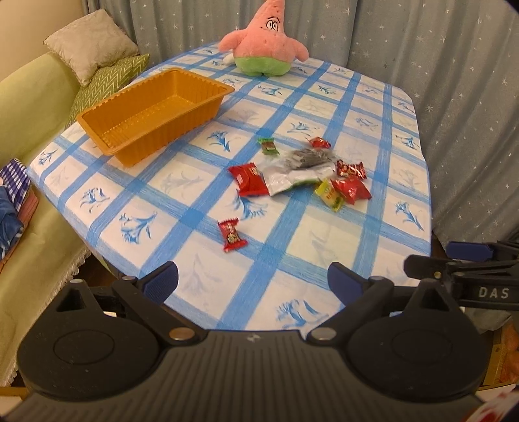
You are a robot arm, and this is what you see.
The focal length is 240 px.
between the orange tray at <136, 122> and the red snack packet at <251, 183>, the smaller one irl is the red snack packet.
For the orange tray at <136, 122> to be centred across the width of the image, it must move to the right.
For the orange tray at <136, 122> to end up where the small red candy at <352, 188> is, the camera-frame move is 403 millimetres right, 159 millimetres down and 136 millimetres back.
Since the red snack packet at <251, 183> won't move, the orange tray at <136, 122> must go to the right in the image to meet it.
